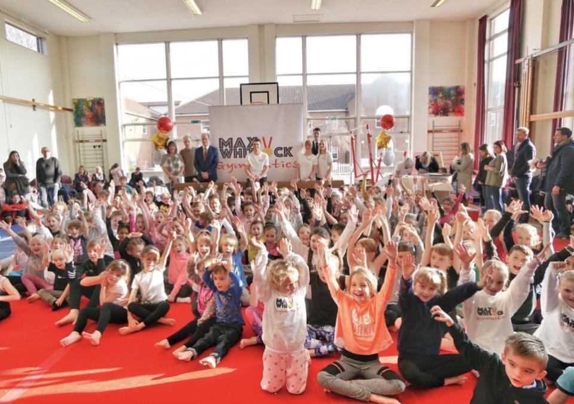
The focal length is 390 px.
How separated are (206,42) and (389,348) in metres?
11.1

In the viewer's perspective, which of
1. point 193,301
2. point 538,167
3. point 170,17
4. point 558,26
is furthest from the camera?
point 170,17

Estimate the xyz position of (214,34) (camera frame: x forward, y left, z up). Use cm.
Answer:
(1140, 212, 493)

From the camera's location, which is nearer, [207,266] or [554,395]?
[554,395]

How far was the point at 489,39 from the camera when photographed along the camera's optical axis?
10.2m

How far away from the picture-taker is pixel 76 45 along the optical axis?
12.0m

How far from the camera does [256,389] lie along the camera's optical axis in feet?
7.39

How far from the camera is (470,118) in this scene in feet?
36.2

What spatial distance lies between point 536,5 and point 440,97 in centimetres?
348

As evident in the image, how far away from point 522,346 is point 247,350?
1.78m

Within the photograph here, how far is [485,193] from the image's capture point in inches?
255

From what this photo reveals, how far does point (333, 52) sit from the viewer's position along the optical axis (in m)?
11.5

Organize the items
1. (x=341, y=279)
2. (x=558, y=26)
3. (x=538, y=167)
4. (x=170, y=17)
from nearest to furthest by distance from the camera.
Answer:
1. (x=341, y=279)
2. (x=538, y=167)
3. (x=558, y=26)
4. (x=170, y=17)

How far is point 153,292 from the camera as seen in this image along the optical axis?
3.29 m

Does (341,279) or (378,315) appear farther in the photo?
(341,279)

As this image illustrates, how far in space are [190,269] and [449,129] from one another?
10067mm

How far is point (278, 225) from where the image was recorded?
4.48 meters

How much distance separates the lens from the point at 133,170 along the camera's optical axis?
1233cm

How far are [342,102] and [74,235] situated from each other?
30.9ft

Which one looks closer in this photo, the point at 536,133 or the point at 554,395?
the point at 554,395

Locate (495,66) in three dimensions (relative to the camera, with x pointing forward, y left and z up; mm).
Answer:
(9961, -5371, 3481)

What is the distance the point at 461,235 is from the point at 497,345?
78 centimetres

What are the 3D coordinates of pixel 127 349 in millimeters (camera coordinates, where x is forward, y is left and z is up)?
(2803, 1157, -1066)
